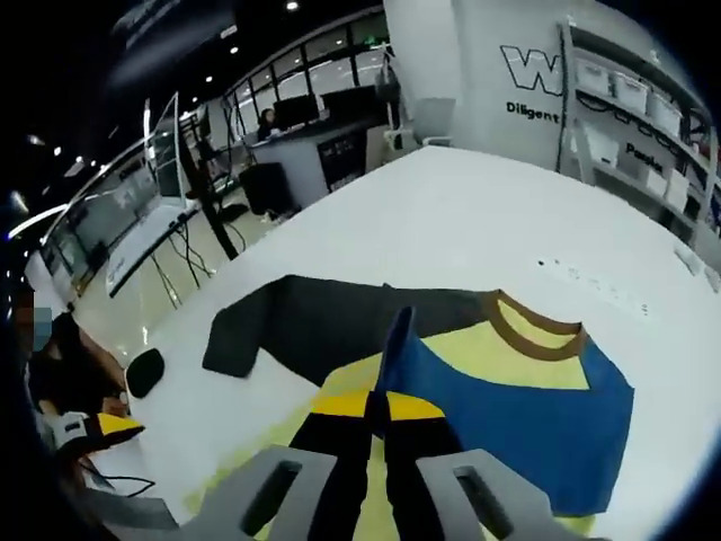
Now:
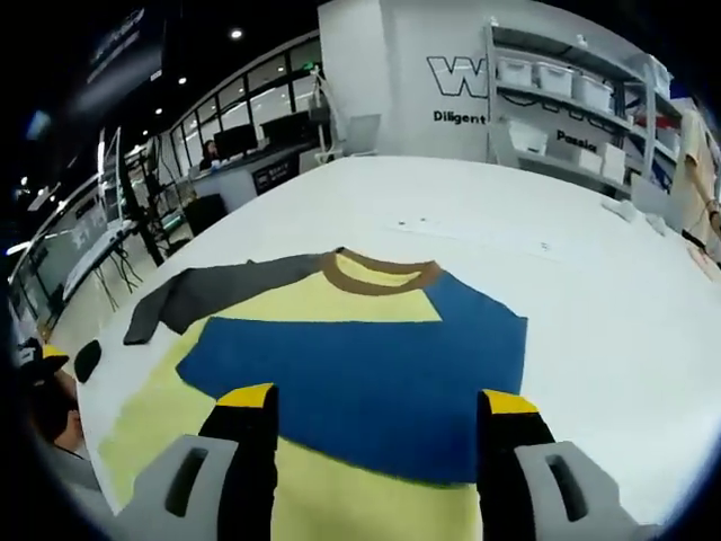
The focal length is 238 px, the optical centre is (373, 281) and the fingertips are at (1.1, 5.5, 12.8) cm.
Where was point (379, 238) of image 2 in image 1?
[524, 279]
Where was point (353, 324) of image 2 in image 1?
[527, 389]
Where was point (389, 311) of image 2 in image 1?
[552, 377]
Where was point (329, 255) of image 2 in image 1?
[489, 298]
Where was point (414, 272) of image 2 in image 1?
[569, 334]
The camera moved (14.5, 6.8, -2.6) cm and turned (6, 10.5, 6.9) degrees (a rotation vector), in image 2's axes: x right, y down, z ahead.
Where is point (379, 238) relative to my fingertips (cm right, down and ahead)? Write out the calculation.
Same point in image 1: (524, 279)
Lens distortion: too large to triangulate
Estimated depth ≈ 33.6 cm
Right of the camera = (x - centre x) * depth / focal length = (379 - 373) * 33.6 / 238 = 0.8 cm
Down from the camera = (y - centre y) * depth / focal length = (238 - 281) * 33.6 / 238 = -6.1 cm
From the fingertips = (right, down, depth) - fingertips = (0.8, -6.1, 33.6) - (1.1, 5.5, 12.8) = (-0.3, -11.6, 20.8) cm
Would closing now pinch that exact spot? no
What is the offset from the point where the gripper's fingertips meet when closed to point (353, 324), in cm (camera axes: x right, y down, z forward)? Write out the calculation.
Same point in image 1: (527, 389)
Lens distortion: too large to triangulate
Estimated depth ≈ 21.0 cm
Right of the camera = (x - centre x) * depth / focal length = (353 - 373) * 21.0 / 238 = -1.8 cm
Down from the camera = (y - centre y) * depth / focal length = (324 - 281) * 21.0 / 238 = 3.8 cm
From the fingertips = (right, down, depth) - fingertips = (-1.8, 3.8, 21.0) - (1.1, 5.5, 12.8) = (-2.9, -1.7, 8.2) cm
Would closing now pinch that exact spot? no
